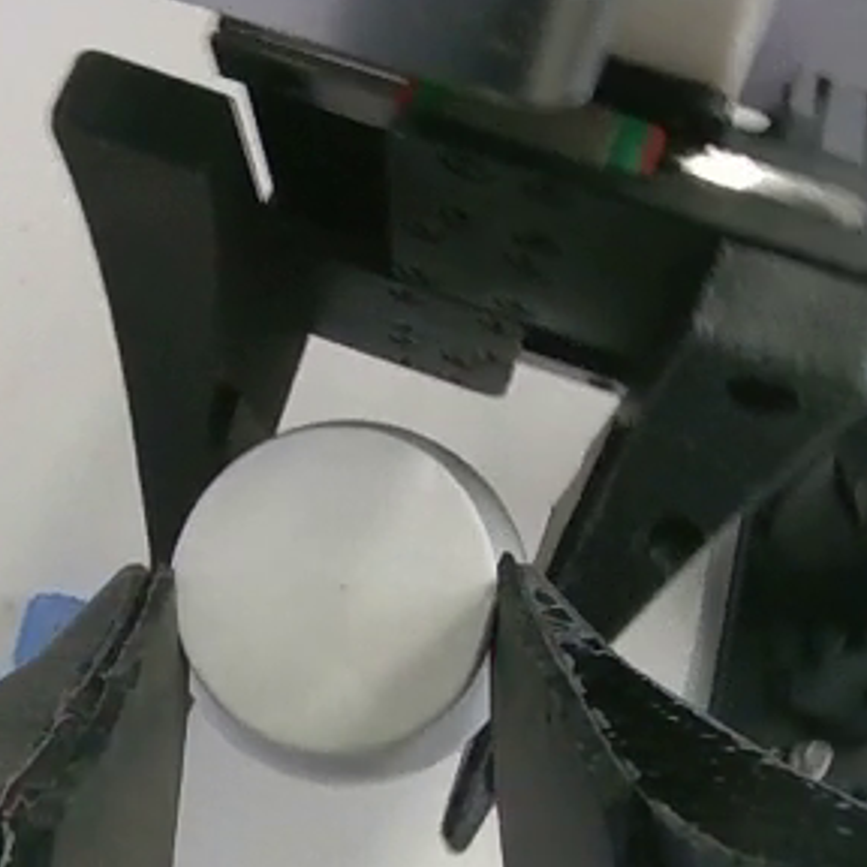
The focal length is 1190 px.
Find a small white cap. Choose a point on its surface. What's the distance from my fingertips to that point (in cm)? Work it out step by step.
Where the fingertips would meet: pixel (342, 594), depth ≈ 14.9 cm
Small white cap: pixel (335, 558), depth ≈ 14.3 cm
Ahead = object depth - fingertip depth = 14.3 - 14.9 = -0.6 cm
Right of the fingertips ≈ -0.1 cm
Down from the fingertips ≈ -0.5 cm
Straight-line distance = √(ahead² + right² + down²) = √((-0.6)² + (-0.1)² + (-0.5)²) = 0.8 cm
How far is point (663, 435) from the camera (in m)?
0.142
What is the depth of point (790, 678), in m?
0.431
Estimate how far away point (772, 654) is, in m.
0.438
